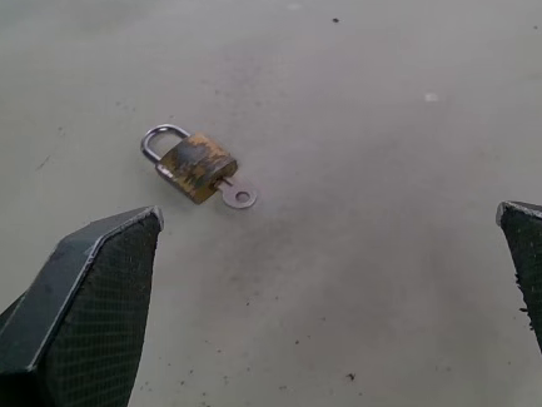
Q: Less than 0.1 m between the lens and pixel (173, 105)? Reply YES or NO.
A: NO
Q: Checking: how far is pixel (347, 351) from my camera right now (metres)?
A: Around 0.146 m.
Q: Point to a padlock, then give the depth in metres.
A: (195, 164), 0.196 m
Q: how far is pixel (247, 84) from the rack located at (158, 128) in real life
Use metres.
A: I don't see any rack in this image.
